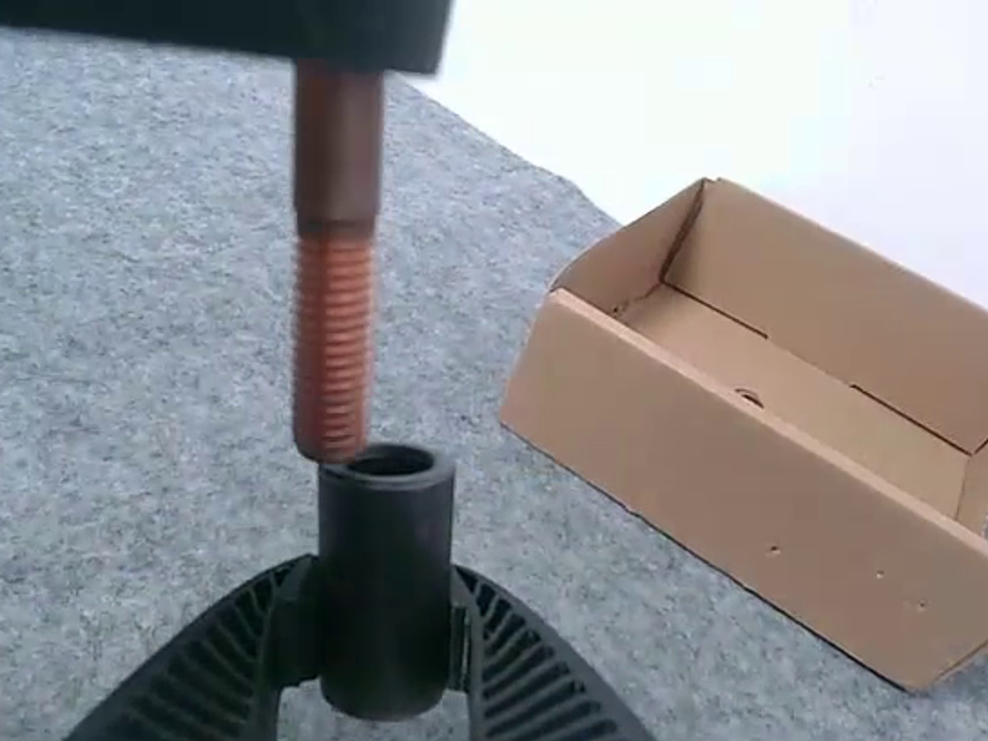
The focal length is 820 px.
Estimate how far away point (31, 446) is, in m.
0.276
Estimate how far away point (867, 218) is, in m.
0.427
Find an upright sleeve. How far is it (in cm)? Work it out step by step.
Location: (383, 580)
Opposite edges: (386, 442), (386, 720)
Size in pixels = 720 − 442 = 278 px
Physical size ≈ 4.2 cm
Depth = focal length × physical size ÷ size in pixels = 820 × 4.2 ÷ 278 = 12.4 cm
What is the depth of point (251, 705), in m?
0.096
